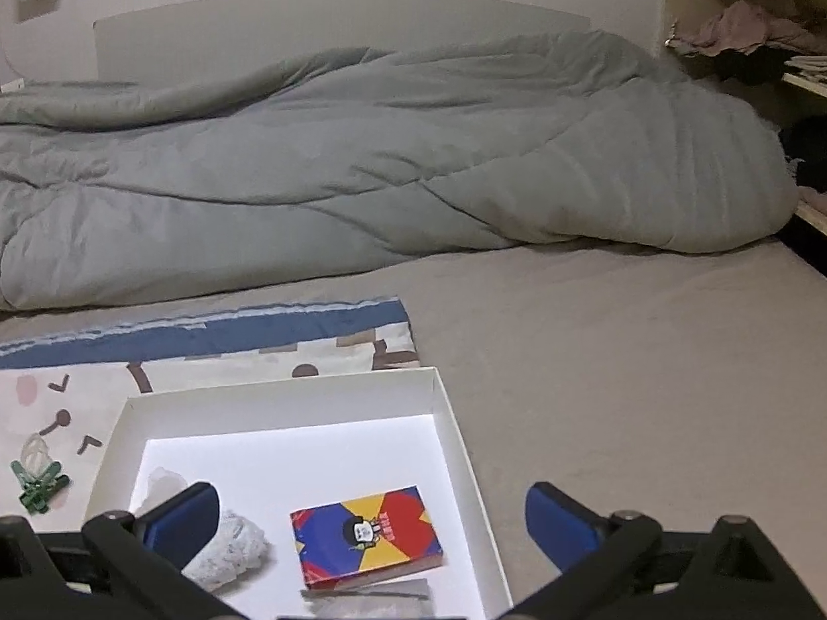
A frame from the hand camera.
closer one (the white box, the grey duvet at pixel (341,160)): the white box
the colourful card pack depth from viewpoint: 12.2 inches
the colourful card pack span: 3.5 inches
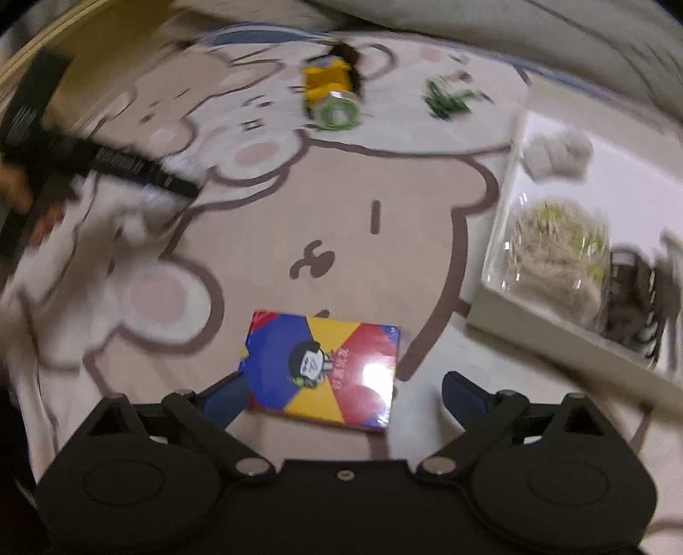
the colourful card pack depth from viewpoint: 6.8 inches
